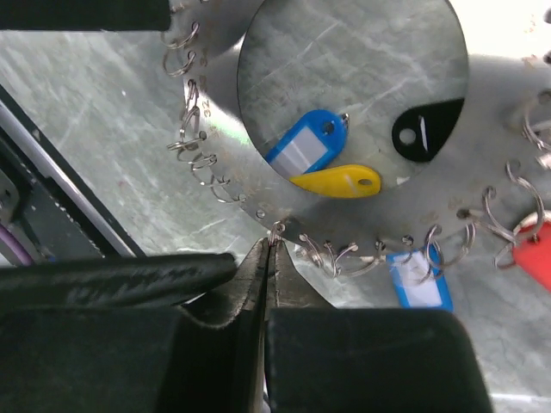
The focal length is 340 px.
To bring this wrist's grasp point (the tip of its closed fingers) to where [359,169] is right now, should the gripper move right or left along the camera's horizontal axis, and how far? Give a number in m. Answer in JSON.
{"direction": "right", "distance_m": 0.038}

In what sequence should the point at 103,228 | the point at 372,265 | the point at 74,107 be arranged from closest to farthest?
the point at 372,265
the point at 74,107
the point at 103,228

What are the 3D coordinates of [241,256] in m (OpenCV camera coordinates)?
(-0.024, 0.030, 0.197)

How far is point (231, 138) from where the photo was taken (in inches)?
6.35

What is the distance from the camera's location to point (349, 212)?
150 millimetres

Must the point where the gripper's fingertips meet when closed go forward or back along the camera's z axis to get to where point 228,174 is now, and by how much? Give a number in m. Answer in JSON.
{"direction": "forward", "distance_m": 0.021}

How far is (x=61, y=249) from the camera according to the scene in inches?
10.79

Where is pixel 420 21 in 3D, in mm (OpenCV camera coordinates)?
(48, -64, 116)

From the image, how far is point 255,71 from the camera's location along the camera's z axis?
0.485 feet

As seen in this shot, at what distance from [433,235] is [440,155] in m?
0.033

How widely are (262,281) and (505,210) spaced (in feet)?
0.326

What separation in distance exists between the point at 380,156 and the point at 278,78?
0.055m

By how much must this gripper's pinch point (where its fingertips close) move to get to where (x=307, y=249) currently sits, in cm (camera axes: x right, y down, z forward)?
(1.8, 0.4, 1.9)

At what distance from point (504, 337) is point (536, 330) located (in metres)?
0.013

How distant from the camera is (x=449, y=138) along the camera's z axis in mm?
124

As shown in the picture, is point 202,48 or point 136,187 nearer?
point 202,48

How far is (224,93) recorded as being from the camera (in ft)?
0.505

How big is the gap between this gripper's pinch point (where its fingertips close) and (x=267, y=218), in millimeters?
24

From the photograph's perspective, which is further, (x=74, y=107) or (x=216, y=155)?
(x=74, y=107)

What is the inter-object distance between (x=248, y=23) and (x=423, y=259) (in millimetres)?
124

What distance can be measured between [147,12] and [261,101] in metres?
0.057

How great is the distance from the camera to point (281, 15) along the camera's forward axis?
13.4cm

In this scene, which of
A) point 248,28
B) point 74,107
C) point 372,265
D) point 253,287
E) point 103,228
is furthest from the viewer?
point 103,228

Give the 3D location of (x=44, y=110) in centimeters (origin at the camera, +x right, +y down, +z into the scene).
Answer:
(-15.4, -6.1, 21.7)

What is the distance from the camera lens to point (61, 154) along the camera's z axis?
0.232 m

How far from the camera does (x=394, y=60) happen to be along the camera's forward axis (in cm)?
12.4

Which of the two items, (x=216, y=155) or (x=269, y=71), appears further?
(x=216, y=155)
